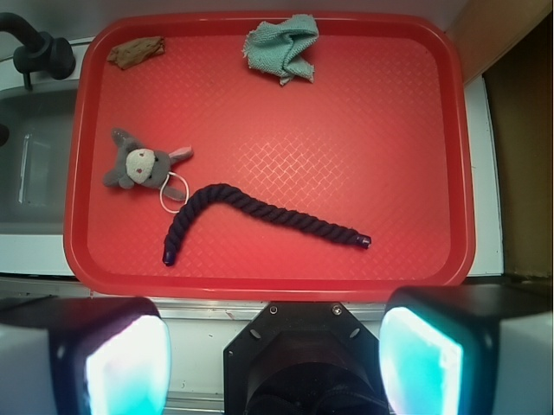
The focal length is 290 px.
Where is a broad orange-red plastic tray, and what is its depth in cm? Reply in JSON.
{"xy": [363, 111], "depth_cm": 30.5}
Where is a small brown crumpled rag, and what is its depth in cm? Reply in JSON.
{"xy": [136, 52], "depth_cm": 31.7}
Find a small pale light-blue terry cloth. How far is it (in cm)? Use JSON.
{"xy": [280, 47], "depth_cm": 29.5}
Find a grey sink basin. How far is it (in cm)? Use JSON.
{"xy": [35, 164], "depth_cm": 33.1}
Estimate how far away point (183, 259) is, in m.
0.30
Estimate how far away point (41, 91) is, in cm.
33.9
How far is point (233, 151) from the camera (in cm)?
30.5
